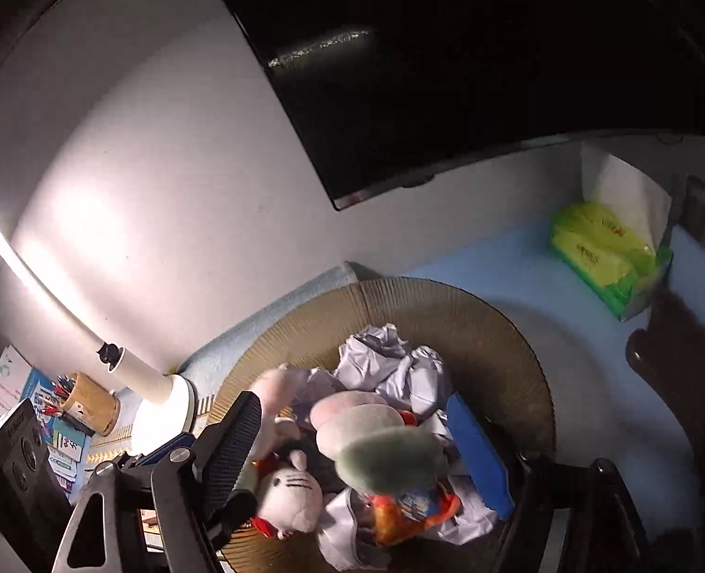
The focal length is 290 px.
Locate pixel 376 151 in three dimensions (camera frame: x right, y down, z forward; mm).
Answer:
(15, -88, 172)

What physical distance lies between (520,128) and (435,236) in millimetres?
193

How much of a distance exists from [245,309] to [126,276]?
7.08 inches

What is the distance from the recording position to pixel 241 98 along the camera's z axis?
21.9 centimetres

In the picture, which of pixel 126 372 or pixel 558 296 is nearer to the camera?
pixel 558 296

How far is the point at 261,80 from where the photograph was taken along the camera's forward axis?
8.31 inches

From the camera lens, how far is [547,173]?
0.30 meters

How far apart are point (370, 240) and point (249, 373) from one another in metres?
0.20

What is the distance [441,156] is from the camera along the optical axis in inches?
6.98

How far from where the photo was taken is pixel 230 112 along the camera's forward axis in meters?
0.23

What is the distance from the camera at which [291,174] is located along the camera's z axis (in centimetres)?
27.7

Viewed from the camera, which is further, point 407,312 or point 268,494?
point 407,312

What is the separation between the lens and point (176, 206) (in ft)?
0.88

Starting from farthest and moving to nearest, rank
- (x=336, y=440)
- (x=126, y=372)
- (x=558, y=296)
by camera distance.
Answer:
(x=126, y=372), (x=558, y=296), (x=336, y=440)

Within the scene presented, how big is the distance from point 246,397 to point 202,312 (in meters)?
0.31

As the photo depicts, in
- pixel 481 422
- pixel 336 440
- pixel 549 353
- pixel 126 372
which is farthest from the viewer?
pixel 126 372

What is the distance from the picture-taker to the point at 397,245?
348 millimetres

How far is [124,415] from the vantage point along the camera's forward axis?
39.6 centimetres

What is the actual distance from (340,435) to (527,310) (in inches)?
9.17

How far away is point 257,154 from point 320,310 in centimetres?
17.0

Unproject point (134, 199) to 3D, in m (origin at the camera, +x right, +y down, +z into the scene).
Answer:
(-0.245, -0.107, 0.250)

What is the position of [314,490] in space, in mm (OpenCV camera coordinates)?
(-25, 130, 151)

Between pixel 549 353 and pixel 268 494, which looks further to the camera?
pixel 549 353
